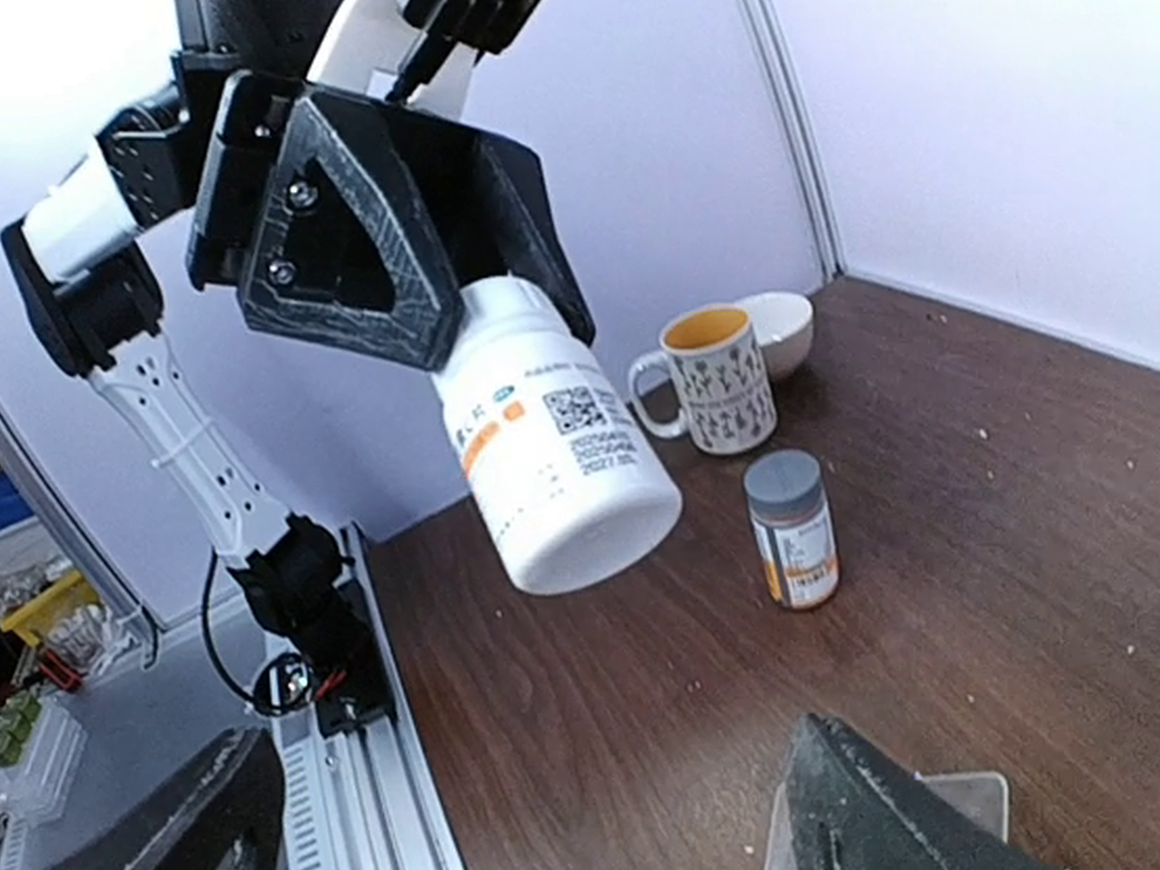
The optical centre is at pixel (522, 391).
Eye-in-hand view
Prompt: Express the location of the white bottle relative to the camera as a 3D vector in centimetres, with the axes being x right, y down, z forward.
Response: (0.8, 1.6, 11.0)

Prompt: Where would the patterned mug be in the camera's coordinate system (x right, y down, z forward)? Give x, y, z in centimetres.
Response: (16.2, -3.2, 59.7)

